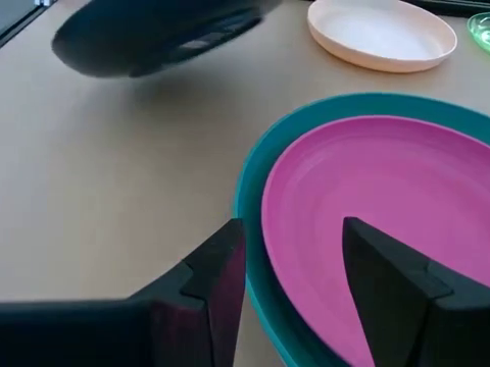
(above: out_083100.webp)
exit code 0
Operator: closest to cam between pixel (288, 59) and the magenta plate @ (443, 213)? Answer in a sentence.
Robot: The magenta plate @ (443, 213) is the nearer one.
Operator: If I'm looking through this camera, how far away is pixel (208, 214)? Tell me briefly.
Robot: Around 9.1 in.
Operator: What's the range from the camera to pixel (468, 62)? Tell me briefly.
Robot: Roughly 15.6 in from the viewpoint.
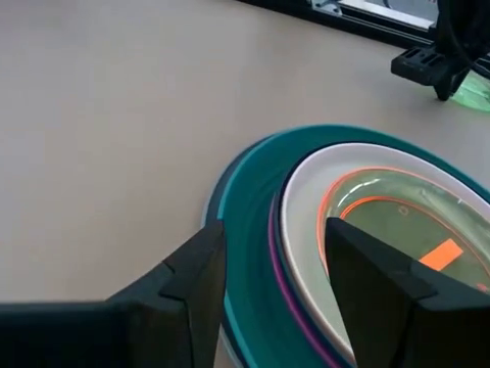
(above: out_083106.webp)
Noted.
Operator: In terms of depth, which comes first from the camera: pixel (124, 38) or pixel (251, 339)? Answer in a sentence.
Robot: Pixel (251, 339) is closer to the camera.
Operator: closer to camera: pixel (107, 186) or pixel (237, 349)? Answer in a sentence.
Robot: The nearer one is pixel (237, 349).
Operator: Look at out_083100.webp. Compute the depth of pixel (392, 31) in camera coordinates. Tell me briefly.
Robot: 17.2 in.
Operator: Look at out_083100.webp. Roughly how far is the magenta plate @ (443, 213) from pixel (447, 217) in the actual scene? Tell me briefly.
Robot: Roughly 0.1 in.
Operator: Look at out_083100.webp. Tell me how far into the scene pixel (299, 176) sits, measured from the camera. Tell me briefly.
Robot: Estimated at 9.0 in.
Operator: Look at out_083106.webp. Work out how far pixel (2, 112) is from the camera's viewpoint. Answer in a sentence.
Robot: It's 10.2 in away.
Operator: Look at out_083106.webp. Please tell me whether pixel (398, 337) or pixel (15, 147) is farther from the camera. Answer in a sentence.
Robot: My answer is pixel (15, 147).
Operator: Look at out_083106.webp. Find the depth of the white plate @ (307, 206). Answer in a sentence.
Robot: The camera is 8.3 in from the white plate @ (307, 206).
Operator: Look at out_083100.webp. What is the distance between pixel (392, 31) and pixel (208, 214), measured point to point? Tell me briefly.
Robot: Roughly 14.9 in in a straight line.
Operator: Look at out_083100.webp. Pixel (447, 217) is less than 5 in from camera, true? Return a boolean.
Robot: False
